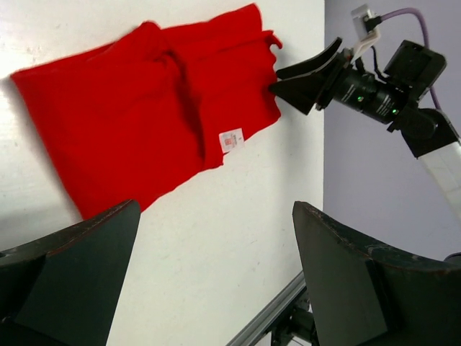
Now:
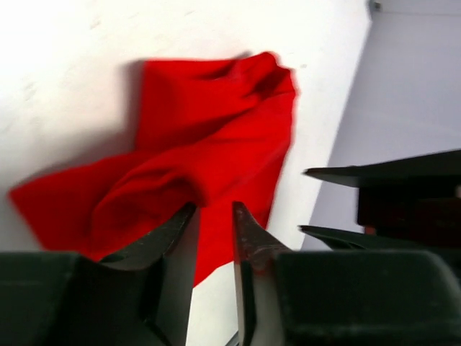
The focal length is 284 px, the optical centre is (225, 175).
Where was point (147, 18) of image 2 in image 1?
[11, 37]
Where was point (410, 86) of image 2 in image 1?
[385, 44]
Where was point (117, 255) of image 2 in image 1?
on the gripper
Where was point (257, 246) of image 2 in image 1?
on the gripper
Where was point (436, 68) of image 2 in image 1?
[405, 18]
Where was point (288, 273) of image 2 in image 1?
on the gripper
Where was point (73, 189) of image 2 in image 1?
out of view
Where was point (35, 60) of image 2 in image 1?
out of view
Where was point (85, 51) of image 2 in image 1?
out of view
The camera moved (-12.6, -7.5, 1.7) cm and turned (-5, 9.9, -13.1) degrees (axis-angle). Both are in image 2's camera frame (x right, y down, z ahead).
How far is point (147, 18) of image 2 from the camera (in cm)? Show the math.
In image 1: (11, 37)
Lens distortion: small
Corrected for the turn = (11, 37) rotated by (5, -9.9, 13.1) degrees = (-44, -84)
Disparity in x = -44 − 147 = -191 px
Pixels from centre = -44 − 225 = -269 px
Depth = (focal length × move right − pixels from centre × move ahead) / disparity = (284 × (-12.6) − (-269) × 1.7) / (-191) = (-3578.4 − (-457.3)) / (-191) = -3121.1 / (-191) = 16.3 cm
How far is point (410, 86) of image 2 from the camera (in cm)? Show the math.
In image 1: (385, 44)
Lens distortion: small
Corrected for the turn = (385, 44) rotated by (5, -9.9, 13.1) degrees = (357, 59)
Disparity in x = 357 − 410 = -53 px
Pixels from centre = 357 − 225 = 132 px
Depth = (focal length × move right − pixels from centre × move ahead) / disparity = (284 × (-12.6) − 132 × 1.7) / (-53) = (-3578.4 − 224.4) / (-53) = -3802.8 / (-53) = 71.8 cm
